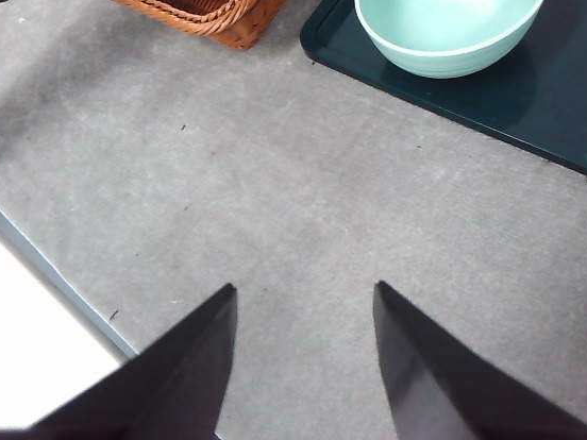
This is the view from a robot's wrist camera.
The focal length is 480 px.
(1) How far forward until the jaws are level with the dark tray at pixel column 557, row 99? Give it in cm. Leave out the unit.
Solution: 20.6
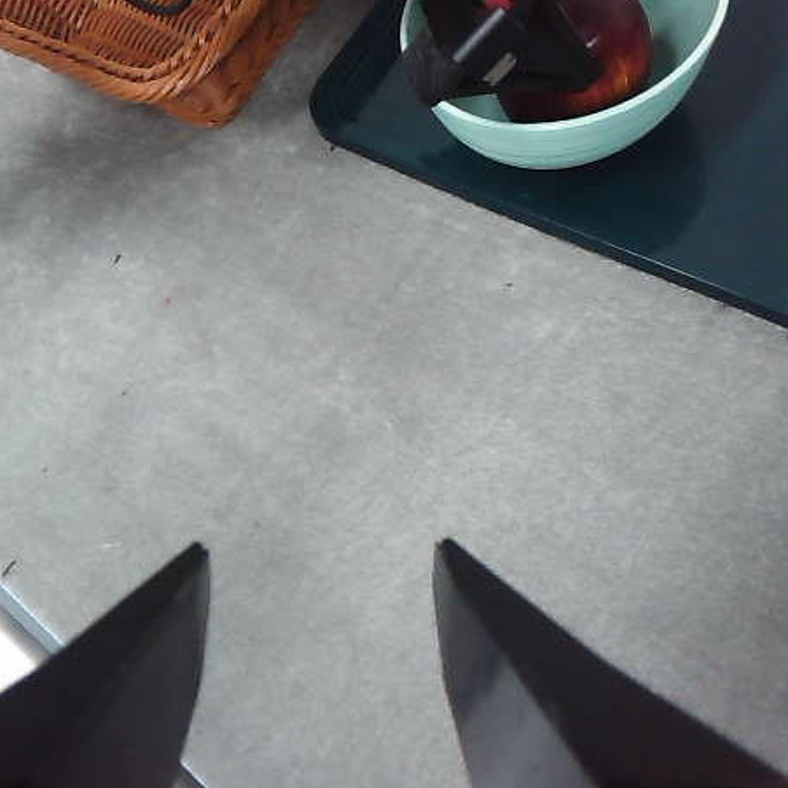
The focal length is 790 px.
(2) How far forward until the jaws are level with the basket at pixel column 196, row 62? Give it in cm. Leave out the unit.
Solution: 27.2
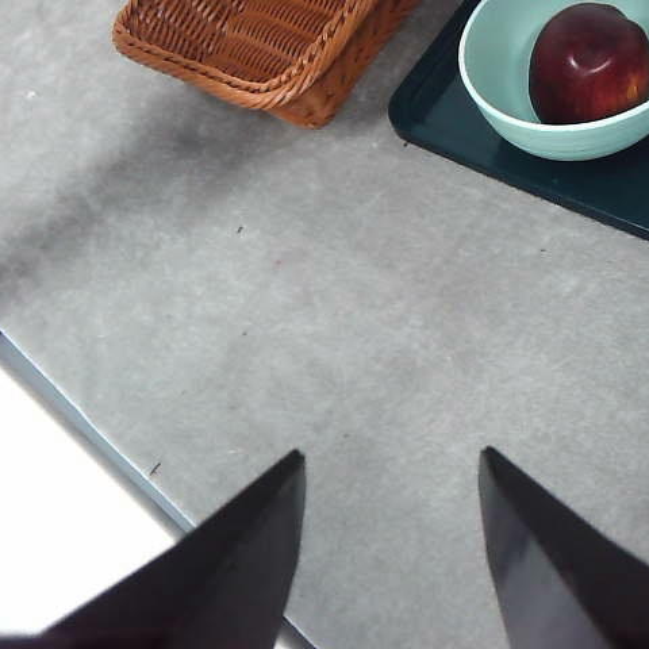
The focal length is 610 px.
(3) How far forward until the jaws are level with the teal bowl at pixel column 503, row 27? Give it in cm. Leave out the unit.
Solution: 27.3
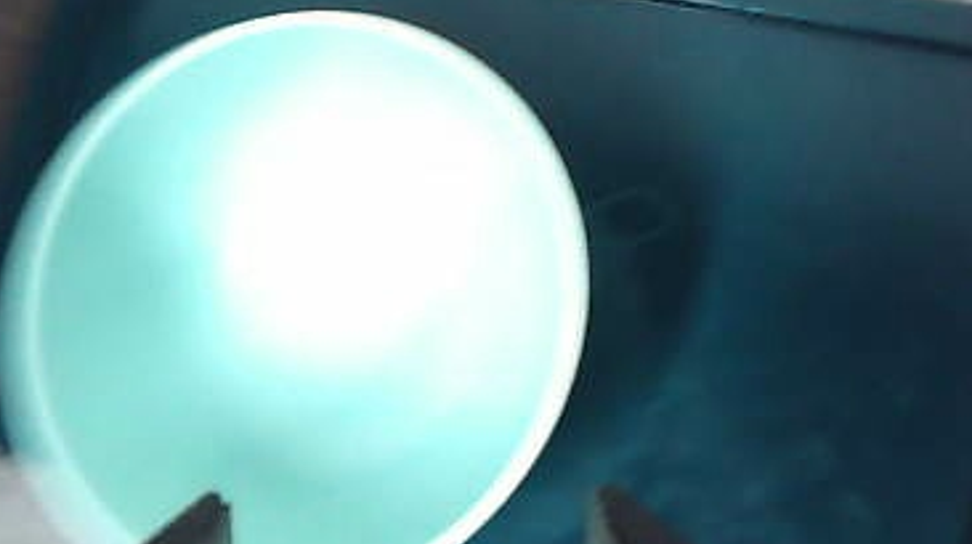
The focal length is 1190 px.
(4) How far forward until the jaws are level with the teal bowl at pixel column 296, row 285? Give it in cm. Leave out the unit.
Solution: 17.1
